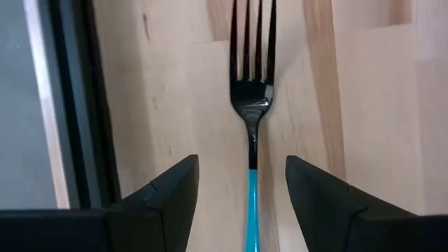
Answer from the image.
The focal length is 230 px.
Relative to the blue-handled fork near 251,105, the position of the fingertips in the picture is lower.
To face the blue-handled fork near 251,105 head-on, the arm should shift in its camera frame up.
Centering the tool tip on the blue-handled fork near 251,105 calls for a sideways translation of 0.4 centimetres to the right.
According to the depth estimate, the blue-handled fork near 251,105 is 13.0 centimetres from the camera.
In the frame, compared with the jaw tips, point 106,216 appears lower.
